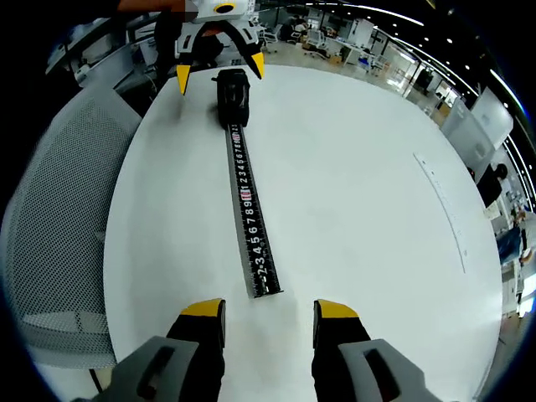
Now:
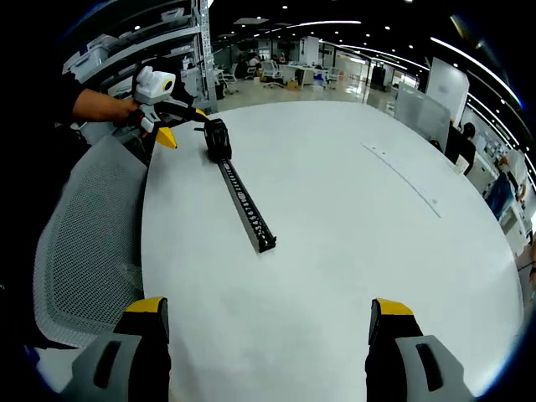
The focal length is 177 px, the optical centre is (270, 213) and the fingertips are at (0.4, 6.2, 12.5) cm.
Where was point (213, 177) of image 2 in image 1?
[216, 146]
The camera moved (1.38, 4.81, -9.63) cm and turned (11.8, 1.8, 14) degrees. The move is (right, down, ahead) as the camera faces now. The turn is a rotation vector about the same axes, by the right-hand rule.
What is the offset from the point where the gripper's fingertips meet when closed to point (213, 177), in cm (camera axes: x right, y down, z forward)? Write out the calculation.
In image 1: (216, 146)
Lens distortion: small
Without the rotation = (216, 146) rotated by (-11.8, -1.8, -14) degrees = (203, 199)
Disparity in y = 199 − 177 = 22 px
Pixels from centre = 199 − 213 = -14 px
Depth = (focal length × move down − pixels from centre × move ahead) / disparity = (177 × 4.81 − (-14) × (-9.63)) / 22 = (851.37 − 134.82) / 22 = 716.55 / 22 = 32.6 cm
Right of the camera ≈ -11.0 cm
Down from the camera ≈ -7.0 cm
From the fingertips = (right, down, depth) − fingertips = (-11.0, -7.0, 32.6) − (0.4, 6.2, 12.5) = (-11.4, -13.2, 20.1) cm
Between the fingers? no
